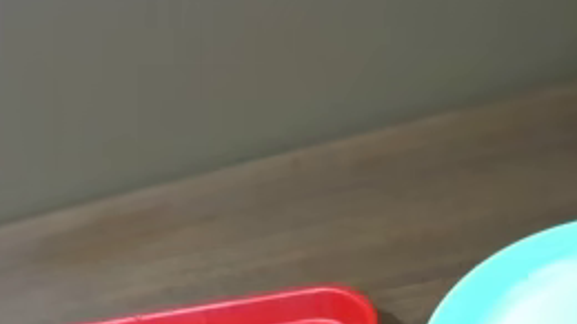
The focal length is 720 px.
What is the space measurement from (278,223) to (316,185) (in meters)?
0.052

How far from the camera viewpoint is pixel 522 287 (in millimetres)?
354

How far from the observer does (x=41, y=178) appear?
2.328 feet

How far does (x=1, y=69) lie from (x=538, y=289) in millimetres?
506

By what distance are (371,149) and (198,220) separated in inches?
5.96

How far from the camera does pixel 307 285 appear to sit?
0.459 metres

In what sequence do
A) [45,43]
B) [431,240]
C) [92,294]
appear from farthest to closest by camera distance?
[45,43]
[92,294]
[431,240]

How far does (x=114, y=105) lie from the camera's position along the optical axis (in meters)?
0.662

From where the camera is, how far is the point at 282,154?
2.168 ft

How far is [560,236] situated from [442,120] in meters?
0.247

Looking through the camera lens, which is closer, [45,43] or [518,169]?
[518,169]

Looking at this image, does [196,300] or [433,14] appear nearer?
[196,300]

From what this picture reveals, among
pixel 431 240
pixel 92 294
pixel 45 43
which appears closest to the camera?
pixel 431 240

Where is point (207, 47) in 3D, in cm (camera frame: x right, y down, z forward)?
(-6.6, -9.7, 62.3)

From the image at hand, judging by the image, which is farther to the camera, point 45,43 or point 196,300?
point 45,43

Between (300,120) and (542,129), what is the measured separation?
0.711 feet

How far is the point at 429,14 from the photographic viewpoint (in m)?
0.582

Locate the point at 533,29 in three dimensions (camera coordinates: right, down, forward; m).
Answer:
(0.204, -0.110, 0.575)

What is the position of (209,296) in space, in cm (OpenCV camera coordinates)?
(-5.0, 8.8, 48.7)

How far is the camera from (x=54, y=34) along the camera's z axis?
637 millimetres

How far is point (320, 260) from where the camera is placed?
18.75 inches

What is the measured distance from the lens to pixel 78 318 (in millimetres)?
527

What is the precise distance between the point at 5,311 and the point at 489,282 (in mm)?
384
